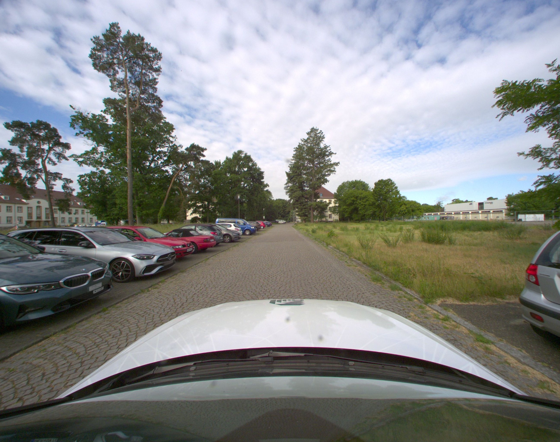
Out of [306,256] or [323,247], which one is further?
[323,247]

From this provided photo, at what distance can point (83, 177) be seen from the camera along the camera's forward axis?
59.4 m

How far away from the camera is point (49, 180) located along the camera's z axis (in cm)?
4265

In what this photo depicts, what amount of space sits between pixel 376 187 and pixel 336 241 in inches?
1786

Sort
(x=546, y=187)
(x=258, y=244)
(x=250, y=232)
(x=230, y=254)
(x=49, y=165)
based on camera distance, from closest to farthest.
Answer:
(x=546, y=187) → (x=230, y=254) → (x=258, y=244) → (x=250, y=232) → (x=49, y=165)

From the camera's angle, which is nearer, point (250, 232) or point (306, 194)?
point (250, 232)

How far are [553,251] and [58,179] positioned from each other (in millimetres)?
63560

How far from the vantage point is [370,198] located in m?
58.6

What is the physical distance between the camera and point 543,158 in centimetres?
695

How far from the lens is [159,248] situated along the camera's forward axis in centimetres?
628

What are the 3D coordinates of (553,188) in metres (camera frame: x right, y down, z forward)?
(7.06, -0.81, 5.49)

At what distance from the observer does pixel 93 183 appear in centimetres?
5857

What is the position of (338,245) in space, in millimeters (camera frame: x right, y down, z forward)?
(2927, 1337, 11151)

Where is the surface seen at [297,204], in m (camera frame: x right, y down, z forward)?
(4.41, -4.81, 66.21)

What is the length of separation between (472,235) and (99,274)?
2016 cm

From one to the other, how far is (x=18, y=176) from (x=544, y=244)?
212ft

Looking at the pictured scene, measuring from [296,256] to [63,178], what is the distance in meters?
58.0

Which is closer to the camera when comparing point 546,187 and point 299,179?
point 546,187

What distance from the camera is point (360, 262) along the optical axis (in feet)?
23.8

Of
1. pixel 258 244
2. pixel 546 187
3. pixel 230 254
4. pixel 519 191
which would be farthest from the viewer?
pixel 258 244

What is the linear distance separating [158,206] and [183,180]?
25.9 ft

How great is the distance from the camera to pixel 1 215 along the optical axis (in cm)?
7186

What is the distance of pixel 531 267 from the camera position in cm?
245
